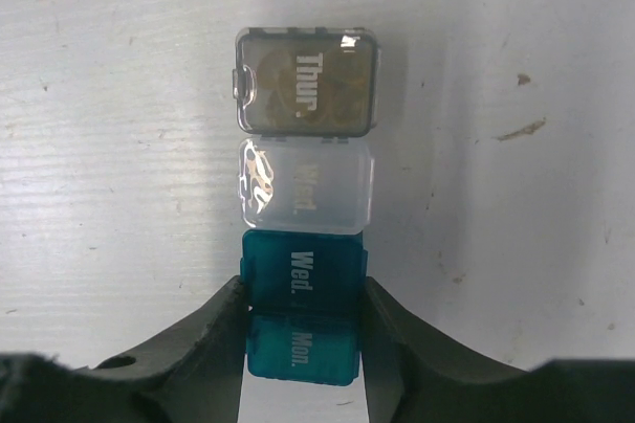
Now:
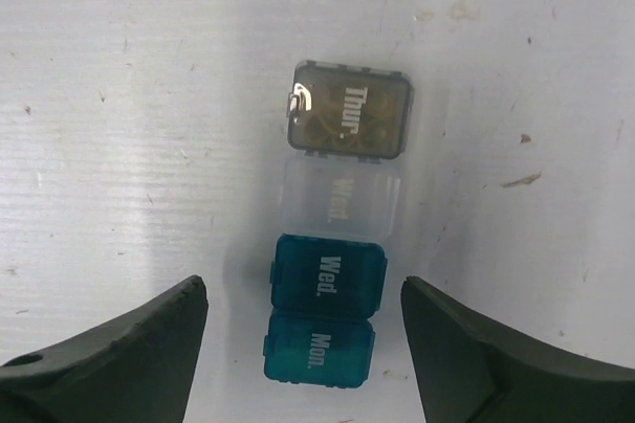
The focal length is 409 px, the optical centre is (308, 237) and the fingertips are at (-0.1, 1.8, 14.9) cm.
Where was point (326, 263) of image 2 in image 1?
[298, 259]
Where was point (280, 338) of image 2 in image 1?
[260, 337]
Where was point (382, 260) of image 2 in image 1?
[361, 252]
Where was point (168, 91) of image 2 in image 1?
[109, 71]
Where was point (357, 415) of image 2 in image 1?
[355, 397]
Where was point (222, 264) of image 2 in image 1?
[197, 252]
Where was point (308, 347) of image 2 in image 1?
[290, 345]
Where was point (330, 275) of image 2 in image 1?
[303, 272]
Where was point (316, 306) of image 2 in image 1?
[294, 303]
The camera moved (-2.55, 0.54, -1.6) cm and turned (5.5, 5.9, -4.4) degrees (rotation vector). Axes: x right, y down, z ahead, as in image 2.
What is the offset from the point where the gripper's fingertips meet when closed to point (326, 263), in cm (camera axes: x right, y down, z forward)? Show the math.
Same point in image 1: (298, 259)
Lens distortion: small
Without the rotation = (298, 259) rotated by (-5.5, -5.9, 4.4) degrees = (252, 297)
Parallax in x = 252 - 326 = -74 px
Pixels from centre = 252 - 308 = -56 px
Depth = (focal length × move right - pixels from centre × move ahead) / parallax = (409 × (-2.55) - (-56) × (-1.6)) / (-74) = (-1042.95 - 89.6) / (-74) = -1132.55 / (-74) = 15.3 cm
Right of the camera = (x - centre x) × depth / focal length = (326 - 308) × 15.3 / 409 = 0.7 cm
Down from the camera = (y - centre y) × depth / focal length = (263 - 237) × 15.3 / 409 = 1.0 cm
From the fingertips = (right, down, depth) - fingertips = (0.7, 1.0, 15.3) - (-0.1, 1.8, 14.9) = (0.8, -0.8, 0.4) cm
Would closing now pinch that exact spot? maybe
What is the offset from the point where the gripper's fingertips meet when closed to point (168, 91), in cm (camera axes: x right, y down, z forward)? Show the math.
Same point in image 1: (109, 71)
Lens distortion: small
Without the rotation = (109, 71) rotated by (-5.5, -5.9, 4.4) degrees = (75, 91)
Parallax in x = 75 - 168 = -93 px
Pixels from centre = 75 - 308 = -233 px
Depth = (focal length × move right - pixels from centre × move ahead) / parallax = (409 × (-2.55) - (-233) × (-1.6)) / (-93) = (-1042.95 - 372.8) / (-93) = -1415.75 / (-93) = 15.2 cm
Right of the camera = (x - centre x) × depth / focal length = (168 - 308) × 15.2 / 409 = -5.2 cm
Down from the camera = (y - centre y) × depth / focal length = (91 - 237) × 15.2 / 409 = -5.4 cm
From the fingertips = (right, down, depth) - fingertips = (-5.2, -5.4, 15.2) - (-0.1, 1.8, 14.9) = (-5.1, -7.2, 0.3) cm
Would closing now pinch that exact spot? no
